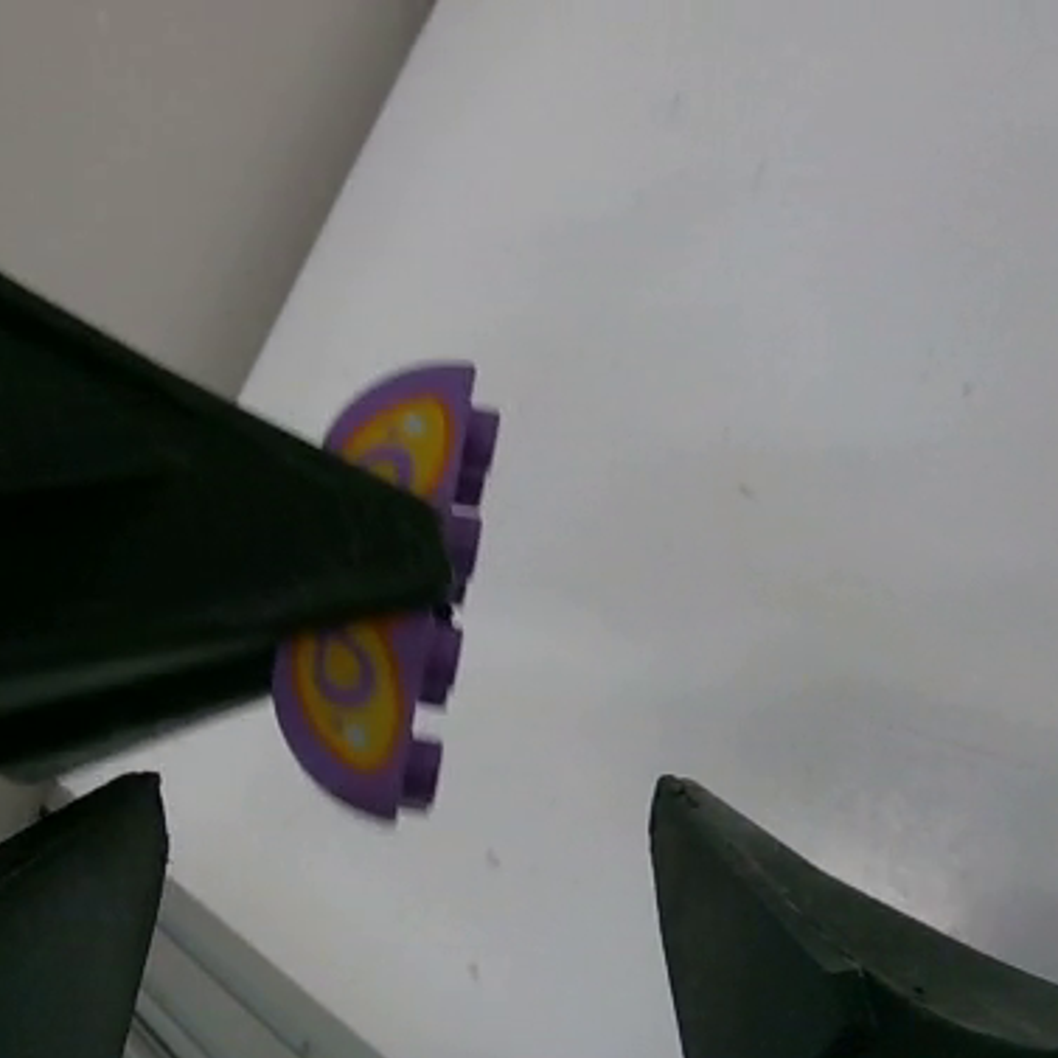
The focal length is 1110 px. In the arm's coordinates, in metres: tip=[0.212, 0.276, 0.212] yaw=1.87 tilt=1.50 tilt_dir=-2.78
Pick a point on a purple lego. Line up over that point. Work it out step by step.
Purple lego: at (349, 686)
Going straight down, the gripper lands at: (402, 806)
Error right in the picture ≈ 0.008 m, ignoring height (the point only appears left of the landing spot because of the viewpoint)
Error up in the picture ≈ 0.008 m
Picture right, in the arm's axes = (cos(yaw), sin(yaw)) = (cos(1.87), sin(1.87)) = (-0.295, 0.956)
Picture up, in the arm's axes = (-sin(yaw), cos(yaw)) = (-0.956, -0.295)
Move = error right * picture right + error up * picture up = 0.008 * (-0.295, 0.956) + 0.008 * (-0.956, -0.295) = (-0.010, 0.005) m
New position = tip + move = (0.212, 0.276) + (-0.010, 0.005) = (0.202, 0.281) m
Length of the move = sqrt((-0.010)^2 + 0.005^2) = 0.011 m
Lined up before moving (within 0.02 m)? 0.011 < 0.02, so yes
